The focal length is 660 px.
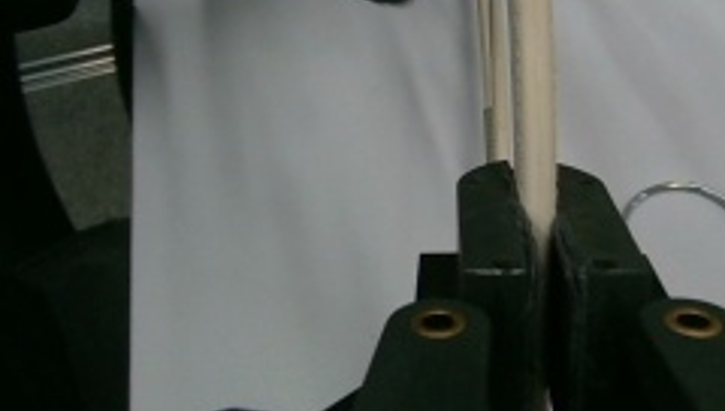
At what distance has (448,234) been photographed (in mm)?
238

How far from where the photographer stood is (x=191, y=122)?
29.5 centimetres

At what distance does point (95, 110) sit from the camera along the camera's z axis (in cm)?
140.3

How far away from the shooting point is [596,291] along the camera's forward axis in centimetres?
7.5

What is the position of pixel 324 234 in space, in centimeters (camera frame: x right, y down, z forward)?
(-1.3, 1.0, 24.7)

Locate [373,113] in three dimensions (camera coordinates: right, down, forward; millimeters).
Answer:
(5, -39, 282)

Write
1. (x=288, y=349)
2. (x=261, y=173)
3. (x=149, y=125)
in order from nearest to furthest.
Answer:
(x=288, y=349) < (x=261, y=173) < (x=149, y=125)

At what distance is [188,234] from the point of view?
258 millimetres

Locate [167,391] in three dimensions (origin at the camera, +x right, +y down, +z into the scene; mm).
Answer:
(-60, 58, 220)

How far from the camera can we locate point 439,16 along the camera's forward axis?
31.5 centimetres

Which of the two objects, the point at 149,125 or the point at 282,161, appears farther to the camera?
the point at 149,125

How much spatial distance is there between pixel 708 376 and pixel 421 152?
207mm

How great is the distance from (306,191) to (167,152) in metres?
0.066

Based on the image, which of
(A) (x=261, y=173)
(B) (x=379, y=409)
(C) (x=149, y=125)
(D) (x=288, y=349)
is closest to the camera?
(B) (x=379, y=409)

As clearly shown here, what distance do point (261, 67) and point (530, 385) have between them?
0.834ft

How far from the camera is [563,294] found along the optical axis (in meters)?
0.081

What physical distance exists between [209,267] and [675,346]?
20.1 cm

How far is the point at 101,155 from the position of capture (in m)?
1.318

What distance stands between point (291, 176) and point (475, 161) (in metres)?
0.073

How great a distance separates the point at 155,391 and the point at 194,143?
0.107m

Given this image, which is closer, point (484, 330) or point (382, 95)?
point (484, 330)

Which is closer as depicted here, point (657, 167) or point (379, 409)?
point (379, 409)

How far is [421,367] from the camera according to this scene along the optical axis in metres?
0.065
